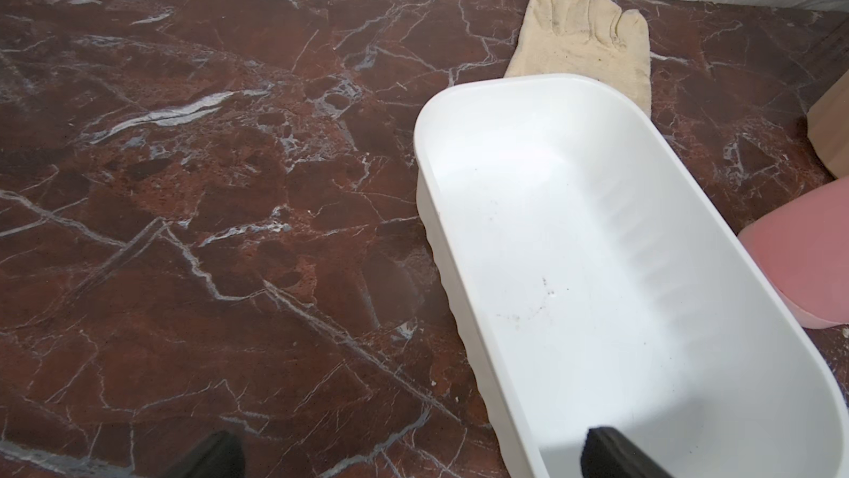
**Find the gripper displacement, left-right and up-down in the camera view, that aligns it with the cream glove seen at (583, 35).**
Right by 0.179 metres, up by 0.099 metres.

**In the left-right direction, how far is the box seen at (593, 257) from the fingers?**
Right by 0.130 metres.

**If the gripper were to line up with the pink spray bottle seen at (834, 246), would it shift left or right?**
Right.

